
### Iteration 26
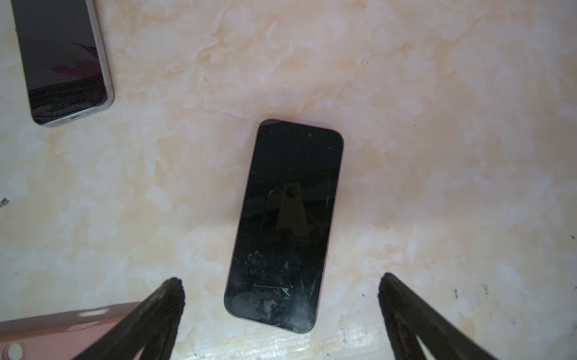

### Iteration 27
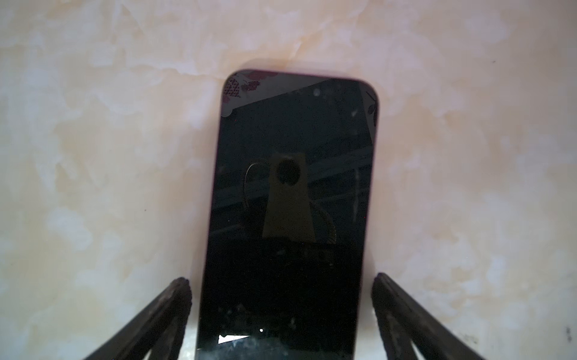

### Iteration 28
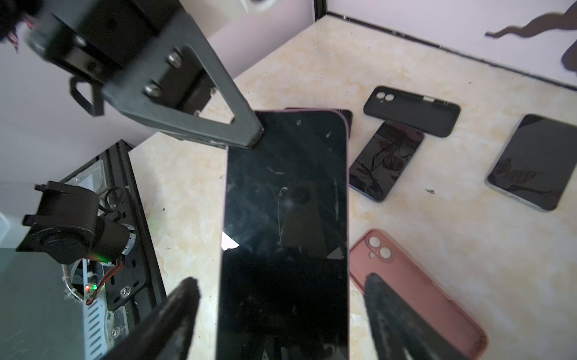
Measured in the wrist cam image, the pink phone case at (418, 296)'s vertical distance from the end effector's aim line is 5.9 inches down.
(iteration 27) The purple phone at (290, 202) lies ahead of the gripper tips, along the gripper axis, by 0.5 inches.
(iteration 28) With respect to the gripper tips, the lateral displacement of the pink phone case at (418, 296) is 6.7 inches to the right.
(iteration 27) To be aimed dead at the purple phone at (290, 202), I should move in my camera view up.
